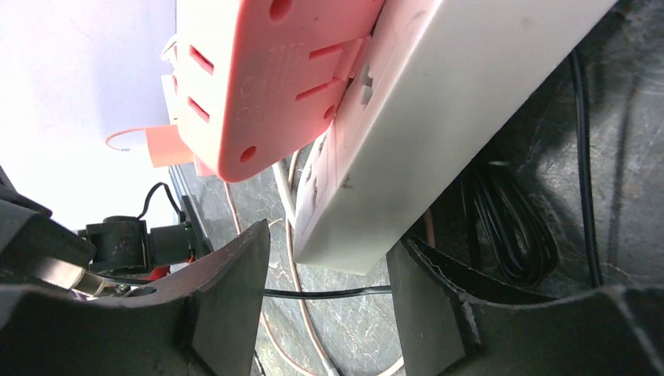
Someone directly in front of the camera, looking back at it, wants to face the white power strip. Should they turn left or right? left
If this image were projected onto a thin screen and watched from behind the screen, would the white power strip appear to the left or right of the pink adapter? left
